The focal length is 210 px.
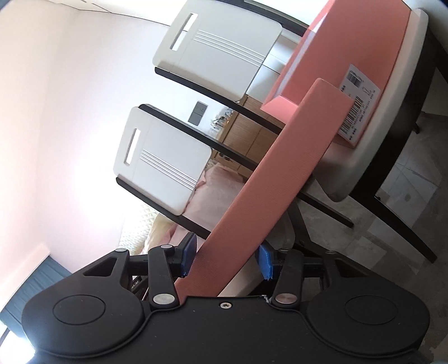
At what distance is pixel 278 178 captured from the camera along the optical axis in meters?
0.113

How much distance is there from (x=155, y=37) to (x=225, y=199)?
1366mm

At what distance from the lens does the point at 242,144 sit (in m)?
1.078

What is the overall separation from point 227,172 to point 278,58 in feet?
2.555

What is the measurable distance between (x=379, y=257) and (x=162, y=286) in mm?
666

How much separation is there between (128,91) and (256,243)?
1723 mm

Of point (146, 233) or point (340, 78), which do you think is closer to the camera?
point (340, 78)

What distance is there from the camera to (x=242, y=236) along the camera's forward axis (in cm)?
11.8

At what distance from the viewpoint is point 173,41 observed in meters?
0.531

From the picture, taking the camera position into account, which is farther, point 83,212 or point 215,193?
point 83,212

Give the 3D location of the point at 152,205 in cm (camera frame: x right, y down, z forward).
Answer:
(-28.0, 6.2, 75.0)

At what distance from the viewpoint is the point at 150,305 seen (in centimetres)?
5.3

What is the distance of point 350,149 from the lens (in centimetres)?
22.9

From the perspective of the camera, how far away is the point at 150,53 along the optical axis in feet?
4.249

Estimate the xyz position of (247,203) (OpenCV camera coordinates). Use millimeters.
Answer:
(11, 8, 116)

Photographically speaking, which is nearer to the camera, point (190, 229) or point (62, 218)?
point (190, 229)

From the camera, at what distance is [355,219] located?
67.0 cm
